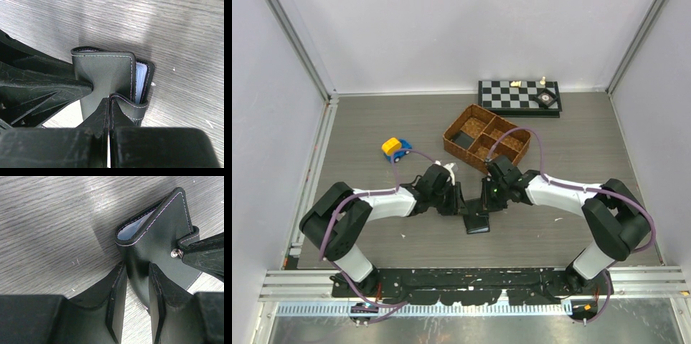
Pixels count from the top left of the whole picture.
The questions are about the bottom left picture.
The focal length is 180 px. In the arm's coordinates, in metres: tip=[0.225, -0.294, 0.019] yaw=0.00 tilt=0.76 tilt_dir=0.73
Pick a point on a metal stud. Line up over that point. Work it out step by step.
Metal stud: pixel (176, 253)
Where the gripper would land: (135, 266)
Error right in the picture ≈ 0.035 m
Error up in the picture ≈ 0.006 m
Picture right, in the arm's axes = (cos(yaw), sin(yaw)) = (cos(0.00), sin(0.00)) = (1.000, 0.000)
Picture up, in the arm's axes = (-sin(yaw), cos(yaw)) = (0.000, 1.000)
Move = error right × picture right + error up × picture up = 0.035 × (1.000, 0.000) + 0.006 × (0.000, 1.000) = (0.035, 0.006) m
Target = tip + move = (0.225, -0.294) + (0.035, 0.006) = (0.260, -0.288) m
Distance to move = √(0.035² + 0.006²) = 0.036 m
Lined up before the move (within 0.02 m)? 0.036 ≥ 0.02, so no
